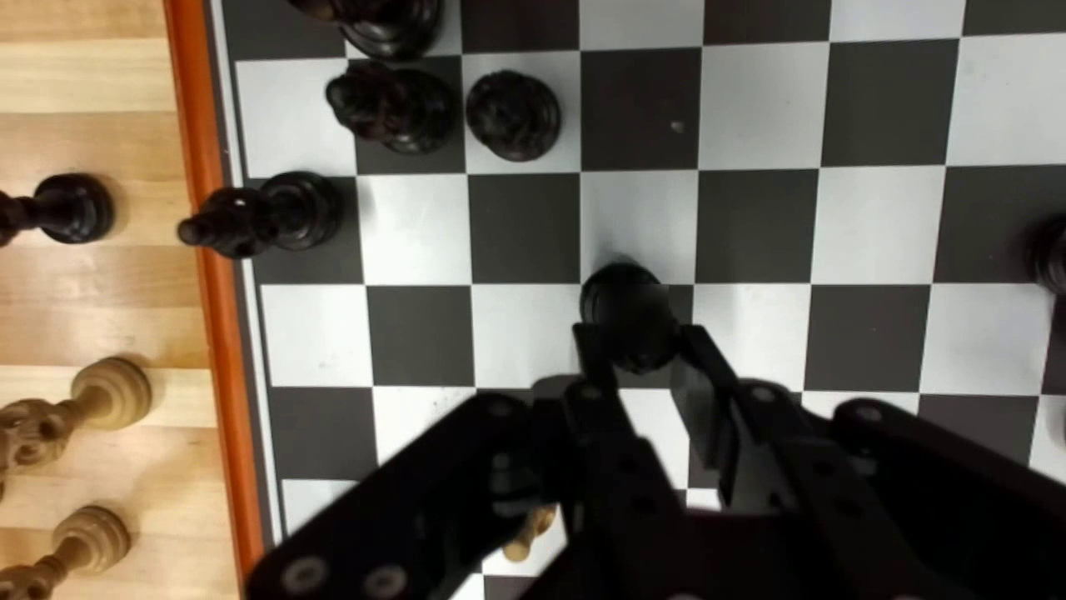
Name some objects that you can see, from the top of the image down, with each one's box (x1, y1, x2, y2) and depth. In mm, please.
- chessboard: [209, 0, 1066, 545], 206 mm
- wooden chess piece: [0, 358, 152, 498], 251 mm
- wooden chess piece: [0, 506, 131, 600], 268 mm

